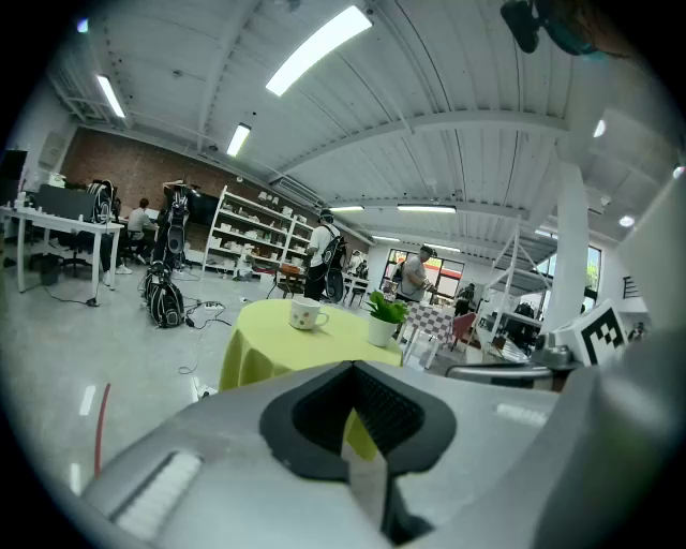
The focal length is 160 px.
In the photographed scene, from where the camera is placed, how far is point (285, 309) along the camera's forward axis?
0.652 metres

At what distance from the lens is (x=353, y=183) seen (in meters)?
3.359

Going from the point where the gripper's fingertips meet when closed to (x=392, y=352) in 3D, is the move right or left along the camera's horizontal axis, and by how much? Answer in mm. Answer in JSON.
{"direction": "right", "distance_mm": 156}

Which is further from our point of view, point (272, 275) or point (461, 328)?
point (272, 275)

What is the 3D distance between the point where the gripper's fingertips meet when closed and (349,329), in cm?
56.6

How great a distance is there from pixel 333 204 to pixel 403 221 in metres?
2.124

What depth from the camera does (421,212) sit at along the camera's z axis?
11.802 feet

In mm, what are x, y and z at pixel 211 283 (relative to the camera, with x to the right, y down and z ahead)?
(-2416, 124, 2416)

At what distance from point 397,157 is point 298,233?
340.7 centimetres

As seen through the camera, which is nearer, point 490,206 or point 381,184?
point 490,206

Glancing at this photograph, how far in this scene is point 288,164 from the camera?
3079mm

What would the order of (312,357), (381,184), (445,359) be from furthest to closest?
(381,184), (445,359), (312,357)

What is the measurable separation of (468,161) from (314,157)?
8.105 ft

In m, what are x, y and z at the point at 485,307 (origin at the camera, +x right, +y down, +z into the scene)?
(4.413, 0.971, 4.176)

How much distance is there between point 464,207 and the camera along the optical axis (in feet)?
8.297

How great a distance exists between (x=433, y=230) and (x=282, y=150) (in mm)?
4362

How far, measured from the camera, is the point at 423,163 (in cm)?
204.4

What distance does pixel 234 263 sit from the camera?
3.429 meters

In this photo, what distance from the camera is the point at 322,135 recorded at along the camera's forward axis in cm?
205.4

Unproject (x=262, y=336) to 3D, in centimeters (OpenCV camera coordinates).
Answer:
(-23.3, 16.5, 40.4)

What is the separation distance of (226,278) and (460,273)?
6832 mm

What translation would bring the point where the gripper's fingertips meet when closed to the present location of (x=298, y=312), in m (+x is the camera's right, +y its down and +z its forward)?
(-0.156, 0.058, 0.374)

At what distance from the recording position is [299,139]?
7.338 feet

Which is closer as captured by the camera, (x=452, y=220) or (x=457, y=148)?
(x=457, y=148)

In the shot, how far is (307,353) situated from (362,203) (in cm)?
416.3

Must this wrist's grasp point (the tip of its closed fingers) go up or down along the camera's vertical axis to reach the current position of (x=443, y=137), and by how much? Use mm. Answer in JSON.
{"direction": "up", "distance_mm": 1766}

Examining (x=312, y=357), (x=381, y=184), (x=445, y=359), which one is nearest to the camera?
(x=312, y=357)
